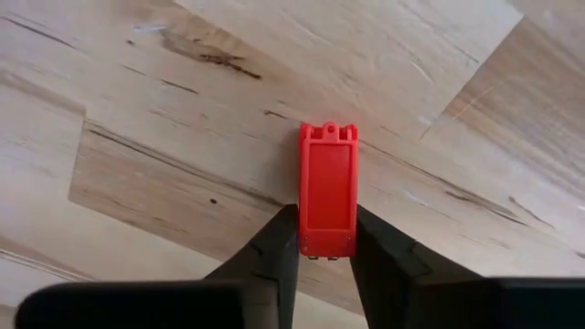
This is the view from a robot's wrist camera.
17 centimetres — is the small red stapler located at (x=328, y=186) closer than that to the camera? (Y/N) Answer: Y
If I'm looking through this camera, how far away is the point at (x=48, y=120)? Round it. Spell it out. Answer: Eleven centimetres
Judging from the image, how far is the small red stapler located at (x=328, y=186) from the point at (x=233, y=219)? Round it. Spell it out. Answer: Five centimetres
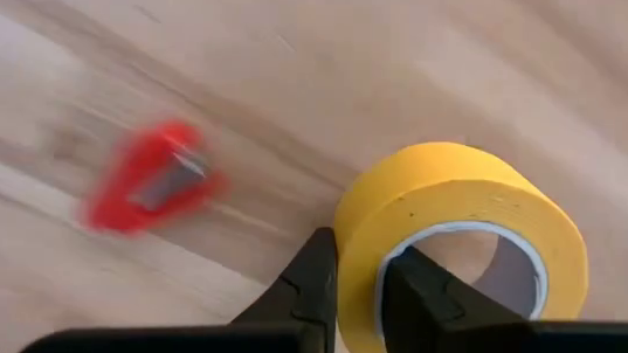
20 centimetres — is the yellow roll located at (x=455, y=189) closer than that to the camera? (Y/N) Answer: Y
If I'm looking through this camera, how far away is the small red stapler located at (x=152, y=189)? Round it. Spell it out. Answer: Thirteen centimetres
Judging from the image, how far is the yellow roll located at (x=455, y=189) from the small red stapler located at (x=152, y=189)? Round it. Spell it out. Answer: Ten centimetres
